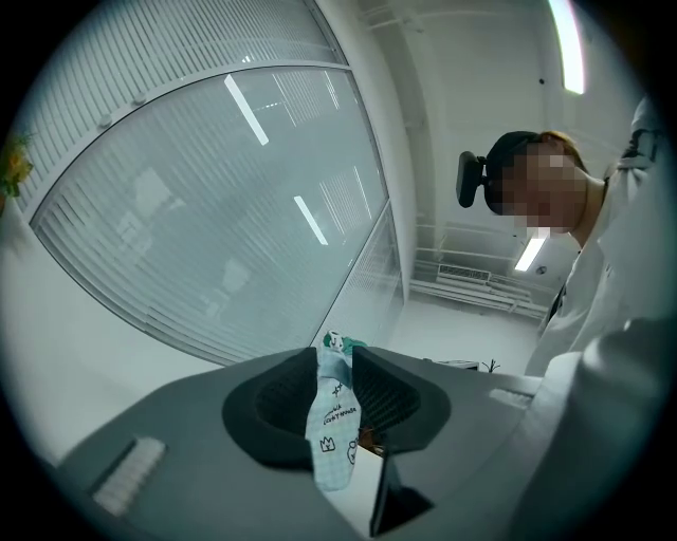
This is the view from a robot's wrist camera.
1. Is it the spot at (191, 295) or the spot at (374, 279) that's farther from the camera? Reply in plain English.
Seen from the camera, of the spot at (191, 295) and the spot at (374, 279) the further one is the spot at (374, 279).
2. Nearer to camera: the spot at (463, 355), or the spot at (325, 159)? Reply in plain English.
Between the spot at (463, 355) and the spot at (325, 159), the one more in the foreground is the spot at (325, 159).
3. Work out how far the spot at (478, 243) is from the camera's viewpoint. Reply in plain English.
Seen from the camera, the spot at (478, 243) lies at a depth of 2.19 metres.
